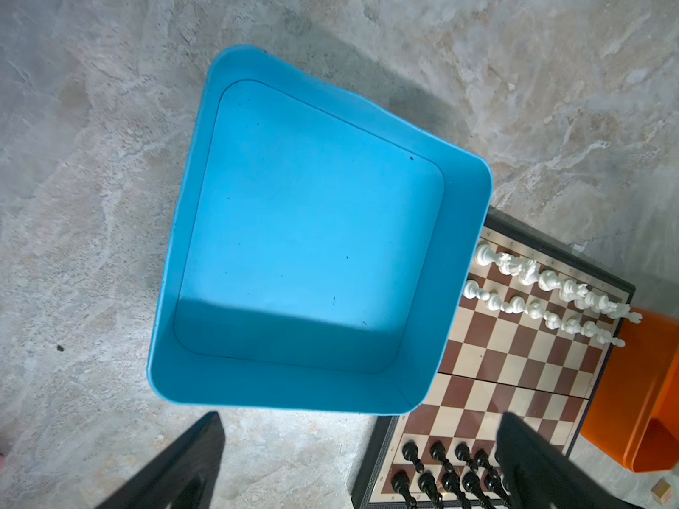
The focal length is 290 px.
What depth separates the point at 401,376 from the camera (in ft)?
0.79

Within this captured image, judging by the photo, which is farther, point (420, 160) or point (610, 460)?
point (610, 460)

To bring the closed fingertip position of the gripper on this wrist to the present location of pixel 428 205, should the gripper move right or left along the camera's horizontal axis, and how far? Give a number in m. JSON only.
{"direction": "right", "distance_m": 0.073}

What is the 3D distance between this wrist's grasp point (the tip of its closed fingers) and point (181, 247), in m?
0.14

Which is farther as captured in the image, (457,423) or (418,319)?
(457,423)

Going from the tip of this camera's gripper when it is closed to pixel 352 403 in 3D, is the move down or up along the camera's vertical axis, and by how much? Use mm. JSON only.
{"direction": "down", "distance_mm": 46}

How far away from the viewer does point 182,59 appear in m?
0.19

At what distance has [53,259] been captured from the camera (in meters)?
0.19

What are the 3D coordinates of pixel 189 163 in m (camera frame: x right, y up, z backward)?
(-0.071, 0.040, -0.144)

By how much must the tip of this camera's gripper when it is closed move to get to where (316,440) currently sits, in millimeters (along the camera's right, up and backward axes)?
(-26, -105, -167)

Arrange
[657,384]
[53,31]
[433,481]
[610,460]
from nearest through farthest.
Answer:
1. [53,31]
2. [433,481]
3. [657,384]
4. [610,460]

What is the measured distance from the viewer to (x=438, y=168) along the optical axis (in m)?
0.24

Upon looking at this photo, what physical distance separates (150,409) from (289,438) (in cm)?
10.9

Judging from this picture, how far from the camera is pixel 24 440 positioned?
200mm

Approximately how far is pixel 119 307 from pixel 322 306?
0.14 m

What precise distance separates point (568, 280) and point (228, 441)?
35.9 cm

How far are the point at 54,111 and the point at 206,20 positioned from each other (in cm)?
9.9

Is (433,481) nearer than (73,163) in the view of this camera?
No

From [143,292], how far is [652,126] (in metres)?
0.53

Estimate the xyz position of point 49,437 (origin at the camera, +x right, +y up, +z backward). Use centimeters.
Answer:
(-19.3, -11.5, -20.4)

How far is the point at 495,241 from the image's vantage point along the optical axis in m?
0.26

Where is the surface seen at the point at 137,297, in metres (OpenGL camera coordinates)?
(-0.135, -0.027, -0.203)

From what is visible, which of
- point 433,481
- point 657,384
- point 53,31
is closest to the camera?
point 53,31

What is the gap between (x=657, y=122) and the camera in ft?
1.01

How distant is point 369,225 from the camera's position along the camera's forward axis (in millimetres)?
235

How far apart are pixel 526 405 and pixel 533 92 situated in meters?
0.31

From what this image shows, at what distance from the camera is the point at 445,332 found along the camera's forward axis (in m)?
0.20
